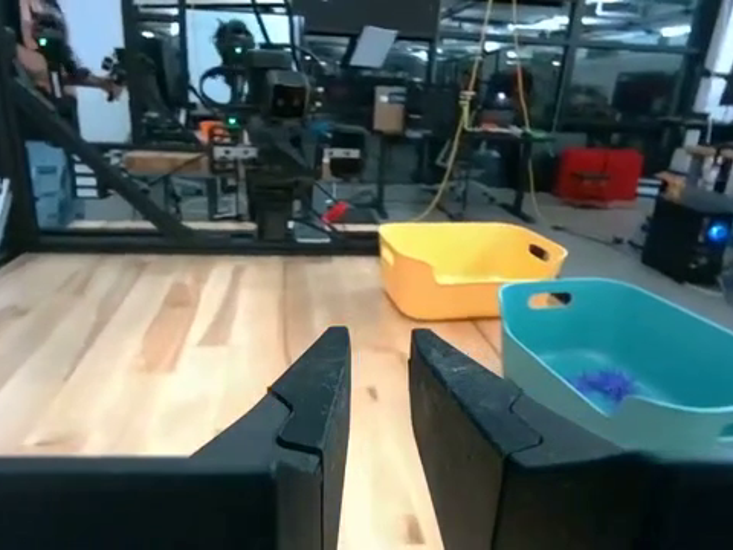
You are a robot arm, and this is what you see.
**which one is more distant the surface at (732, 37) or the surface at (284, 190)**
The surface at (732, 37).

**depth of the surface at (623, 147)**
About 524 cm.

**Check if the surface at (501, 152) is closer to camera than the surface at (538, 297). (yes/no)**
No.

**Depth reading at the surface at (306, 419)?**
About 7 cm.

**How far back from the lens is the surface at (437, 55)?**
About 486 cm.

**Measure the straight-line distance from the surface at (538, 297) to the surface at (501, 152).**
About 489 cm.

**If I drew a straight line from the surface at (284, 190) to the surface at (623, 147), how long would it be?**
About 544 cm.

